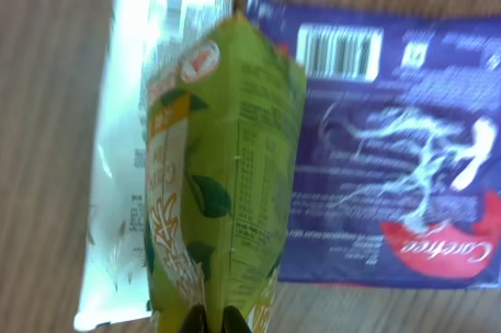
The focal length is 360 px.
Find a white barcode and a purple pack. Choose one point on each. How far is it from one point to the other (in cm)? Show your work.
White barcode: at (338, 48), depth ≈ 18.5 cm
Purple pack: at (425, 83), depth ≈ 18.9 cm
Gap in the image plane ≈ 5.2 cm
Depth gap = 18.9 - 18.5 = 0.4 cm
Straight-line distance = √(gap in the image plane² + depth gap²) = √(5.2² + 0.4²) = 5.2 cm
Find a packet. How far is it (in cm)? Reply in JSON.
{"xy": [228, 96], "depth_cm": 8.9}
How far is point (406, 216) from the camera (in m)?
0.204
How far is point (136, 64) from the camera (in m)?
0.188
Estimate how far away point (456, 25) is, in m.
0.186
